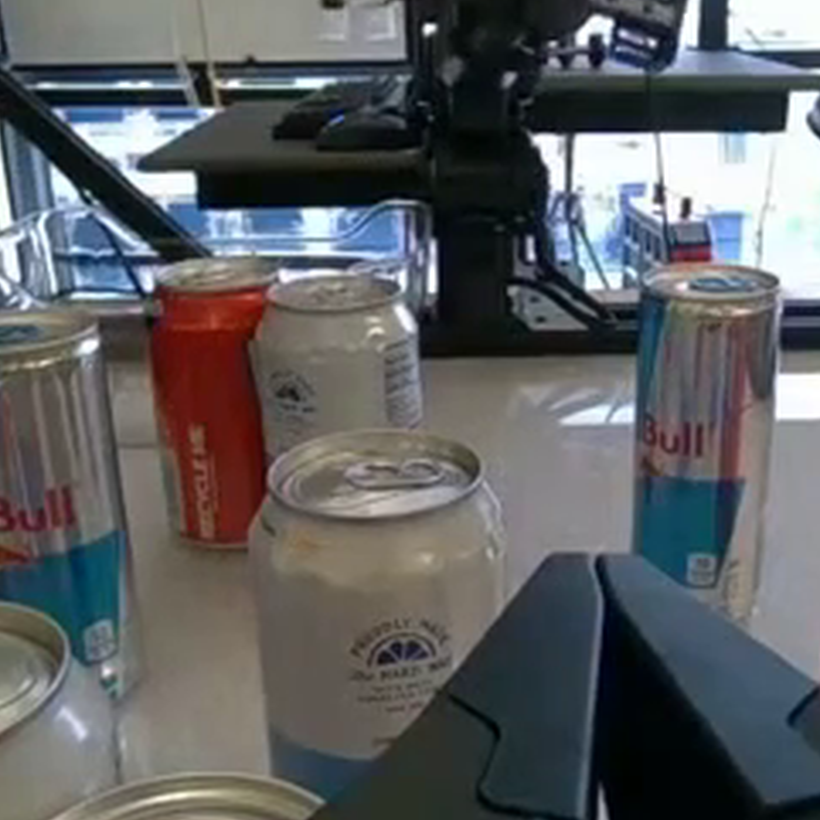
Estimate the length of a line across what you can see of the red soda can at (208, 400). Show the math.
Physical size ≈ 12.4 cm
Opposite edges: (203, 542), (214, 260)
Size in the image = √((214 - 203)² + (542 - 260)²) = 282 px
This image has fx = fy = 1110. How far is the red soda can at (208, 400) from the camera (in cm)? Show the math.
Distance = focal length · physical size / size in the image = 1110 · 12.4 / 282 = 48.8 cm
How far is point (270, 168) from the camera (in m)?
0.73
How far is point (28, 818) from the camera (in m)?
0.18
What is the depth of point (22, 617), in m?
0.21
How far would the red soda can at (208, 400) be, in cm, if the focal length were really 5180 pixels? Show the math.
Distance = focal length · physical size / size in the image = 5180 · 12.4 / 282 = 227.8 cm
